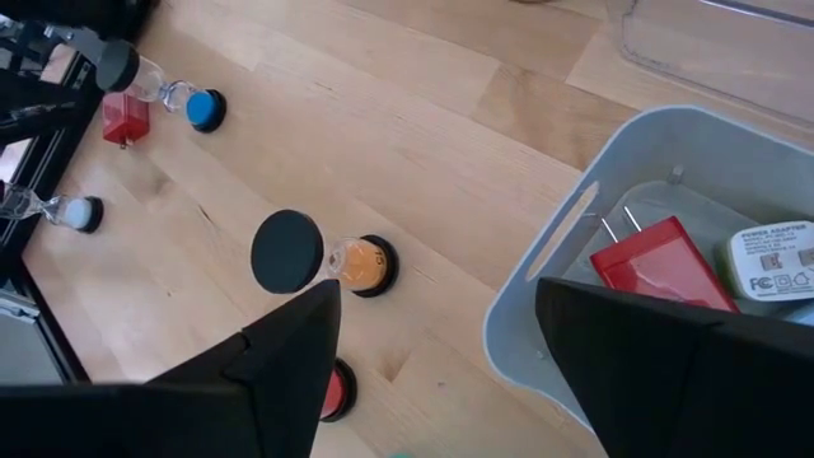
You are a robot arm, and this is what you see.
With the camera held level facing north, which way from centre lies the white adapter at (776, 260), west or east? east
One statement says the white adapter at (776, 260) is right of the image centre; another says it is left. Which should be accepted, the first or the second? the first
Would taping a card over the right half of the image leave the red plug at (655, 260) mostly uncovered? no
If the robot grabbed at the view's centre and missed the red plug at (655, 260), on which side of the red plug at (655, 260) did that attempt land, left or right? left
